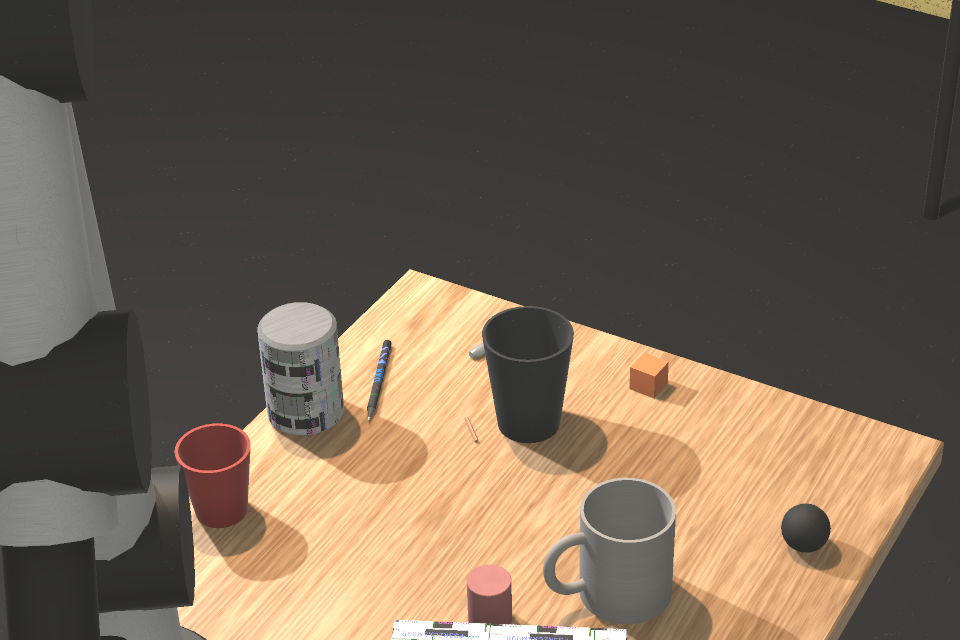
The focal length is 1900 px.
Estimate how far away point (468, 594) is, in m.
1.587
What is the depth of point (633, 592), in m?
1.584
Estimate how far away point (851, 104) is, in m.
3.710
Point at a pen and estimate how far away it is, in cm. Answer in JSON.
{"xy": [378, 378], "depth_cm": 186.8}
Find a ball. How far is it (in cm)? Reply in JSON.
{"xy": [805, 528], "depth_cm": 164.3}
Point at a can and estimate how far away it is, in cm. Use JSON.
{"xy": [301, 368], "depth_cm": 176.0}
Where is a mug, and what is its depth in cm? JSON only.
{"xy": [619, 565], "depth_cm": 156.6}
